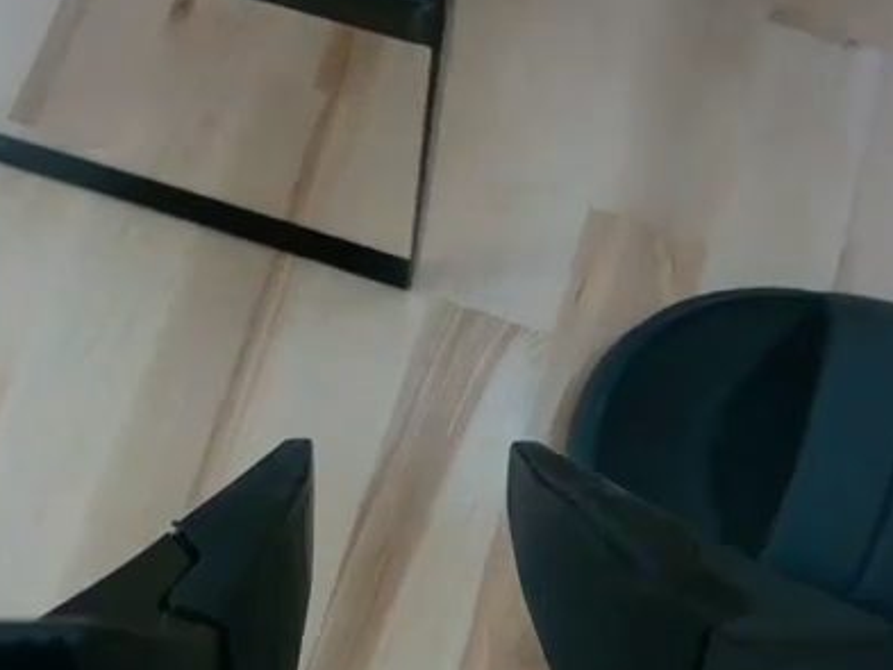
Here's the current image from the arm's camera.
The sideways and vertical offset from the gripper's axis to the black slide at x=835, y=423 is 12.1cm right and 3.2cm down.
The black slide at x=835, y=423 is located 14.8cm from the end effector's fingertips.
